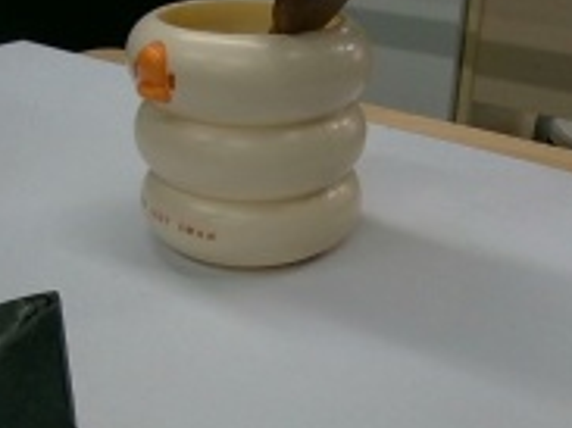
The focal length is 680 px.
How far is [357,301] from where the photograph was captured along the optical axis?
27.7 centimetres

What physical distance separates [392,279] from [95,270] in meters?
0.129

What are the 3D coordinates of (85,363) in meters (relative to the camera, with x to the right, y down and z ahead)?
(-0.071, 0.054, 0.242)

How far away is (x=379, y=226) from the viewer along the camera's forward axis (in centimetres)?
33.8

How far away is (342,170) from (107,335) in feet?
0.389

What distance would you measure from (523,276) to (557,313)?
0.100ft

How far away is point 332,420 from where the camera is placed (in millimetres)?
215

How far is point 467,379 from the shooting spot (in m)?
0.231

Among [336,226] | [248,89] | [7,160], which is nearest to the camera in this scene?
[248,89]

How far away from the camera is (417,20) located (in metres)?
1.491

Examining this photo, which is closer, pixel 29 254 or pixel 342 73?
pixel 342 73

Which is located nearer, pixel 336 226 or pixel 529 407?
pixel 529 407

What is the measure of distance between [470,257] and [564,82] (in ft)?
4.015

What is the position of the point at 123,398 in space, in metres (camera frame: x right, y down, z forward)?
(-0.054, 0.062, 0.225)

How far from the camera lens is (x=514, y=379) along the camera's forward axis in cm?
23.1

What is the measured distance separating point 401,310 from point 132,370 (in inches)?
4.20

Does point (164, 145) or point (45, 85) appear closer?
point (164, 145)

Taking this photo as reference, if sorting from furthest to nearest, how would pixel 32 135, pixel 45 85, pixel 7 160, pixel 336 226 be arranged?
pixel 45 85, pixel 32 135, pixel 7 160, pixel 336 226

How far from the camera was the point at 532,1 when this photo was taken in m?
1.364

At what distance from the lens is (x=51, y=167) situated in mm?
406

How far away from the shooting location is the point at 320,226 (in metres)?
0.297

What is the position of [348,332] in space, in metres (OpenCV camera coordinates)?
(0.024, 0.046, 0.258)

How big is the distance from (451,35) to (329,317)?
4.308ft
